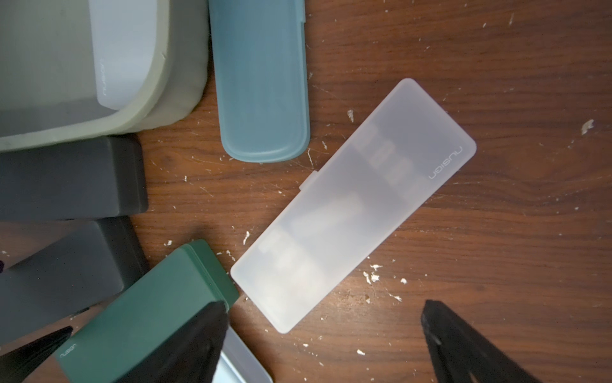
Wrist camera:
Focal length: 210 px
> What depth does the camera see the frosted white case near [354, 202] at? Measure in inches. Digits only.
6.5
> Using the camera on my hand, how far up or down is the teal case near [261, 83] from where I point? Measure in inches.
up by 3.3
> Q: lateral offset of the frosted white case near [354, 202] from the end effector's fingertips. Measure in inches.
right by 1.2
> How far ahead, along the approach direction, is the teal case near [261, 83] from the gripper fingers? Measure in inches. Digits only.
5.1
